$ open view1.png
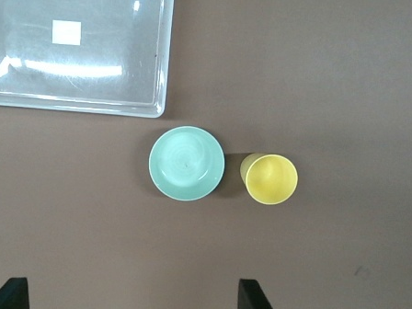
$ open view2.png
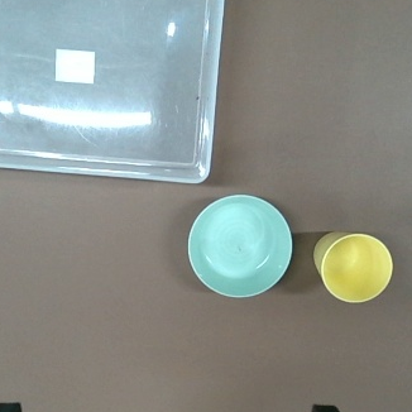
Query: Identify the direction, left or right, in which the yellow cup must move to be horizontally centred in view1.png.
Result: Left.
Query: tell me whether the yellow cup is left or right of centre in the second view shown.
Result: Right.
